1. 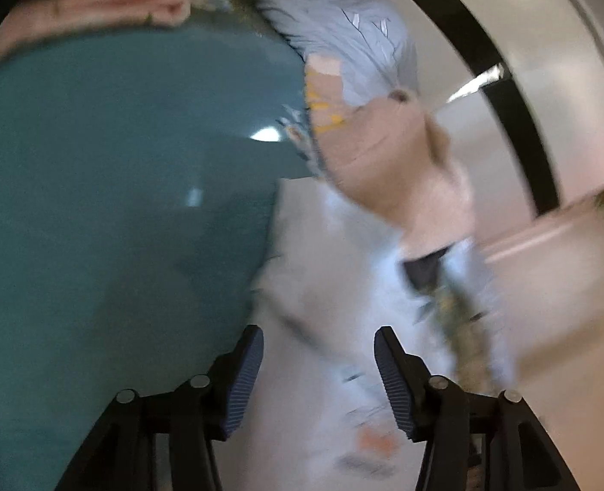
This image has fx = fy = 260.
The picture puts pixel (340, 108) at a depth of 35.5 cm.
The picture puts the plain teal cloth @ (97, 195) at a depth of 11.7 cm.
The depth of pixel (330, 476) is 13.7 cm.
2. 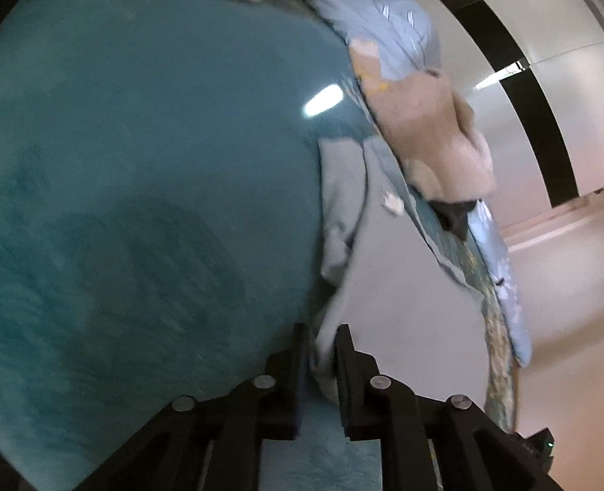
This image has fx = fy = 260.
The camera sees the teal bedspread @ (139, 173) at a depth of 10.0 cm.
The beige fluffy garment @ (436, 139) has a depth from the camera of 36.7 cm.
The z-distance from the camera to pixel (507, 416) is 46.1 cm.
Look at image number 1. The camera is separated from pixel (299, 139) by 31.9 cm.
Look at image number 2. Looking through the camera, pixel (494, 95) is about 117.3 cm away.
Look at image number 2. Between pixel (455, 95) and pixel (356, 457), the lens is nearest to pixel (356, 457).
